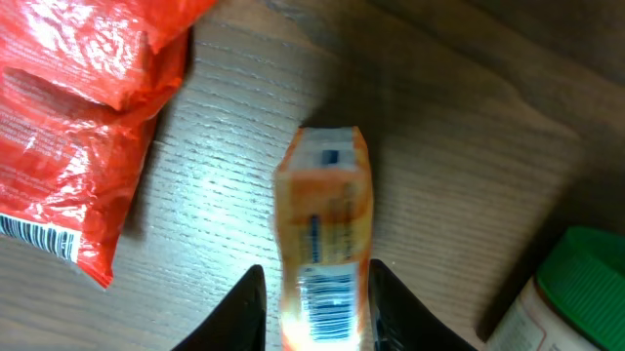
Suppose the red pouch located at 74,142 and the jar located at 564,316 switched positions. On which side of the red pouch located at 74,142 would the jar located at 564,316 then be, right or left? left
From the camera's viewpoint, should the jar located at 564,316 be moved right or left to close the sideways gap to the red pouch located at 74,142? left
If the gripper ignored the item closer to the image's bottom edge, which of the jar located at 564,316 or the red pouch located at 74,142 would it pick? the red pouch
